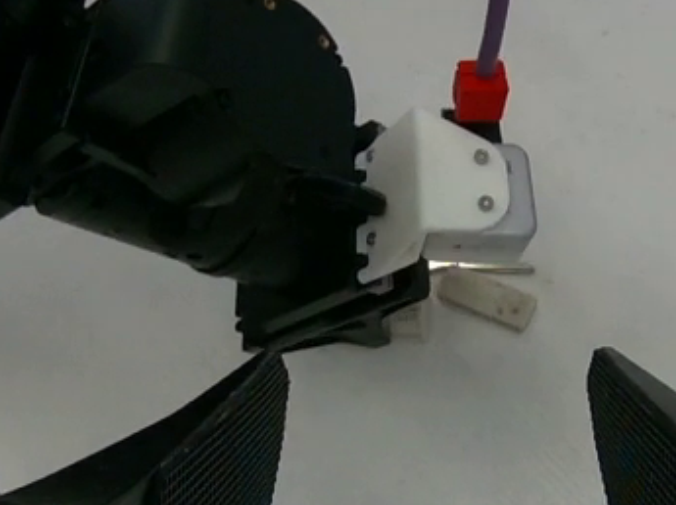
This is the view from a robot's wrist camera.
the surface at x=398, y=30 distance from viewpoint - 0.47m
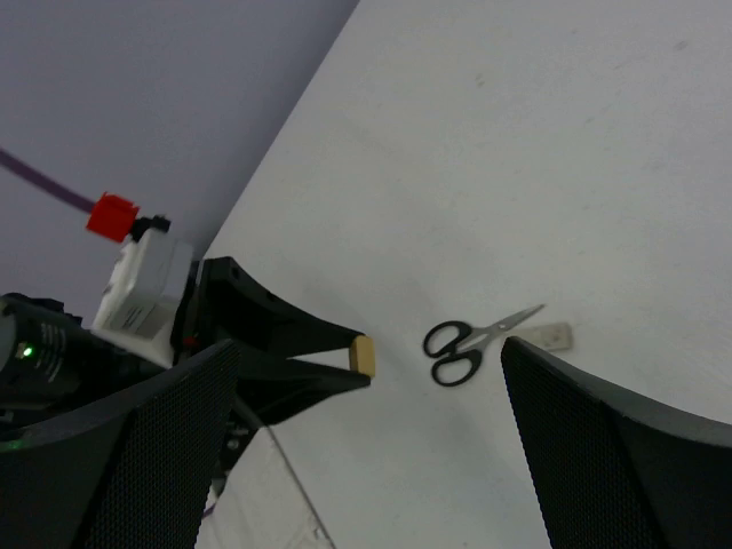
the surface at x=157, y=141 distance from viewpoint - 0.66m
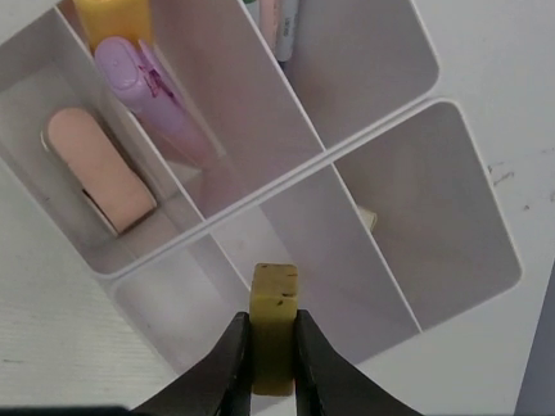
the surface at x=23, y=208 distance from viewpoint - 0.26m
